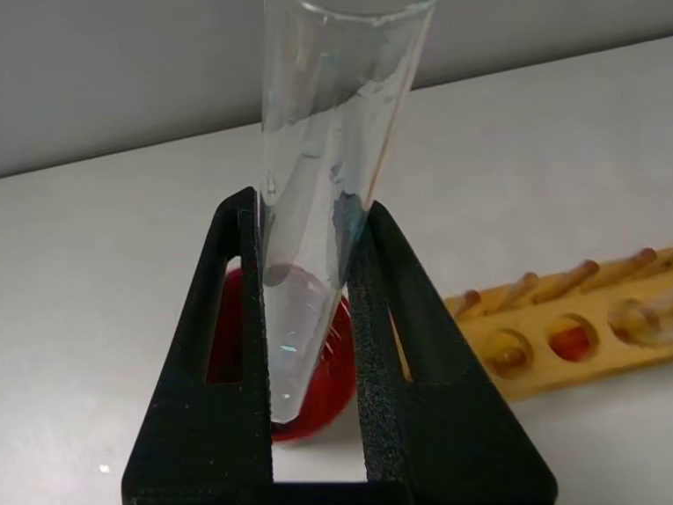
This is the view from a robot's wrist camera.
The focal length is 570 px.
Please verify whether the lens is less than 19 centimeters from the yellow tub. no yellow tub visible
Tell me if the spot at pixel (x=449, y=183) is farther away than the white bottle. not in this picture
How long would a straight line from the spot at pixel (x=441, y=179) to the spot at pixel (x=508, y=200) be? 4.4 centimeters
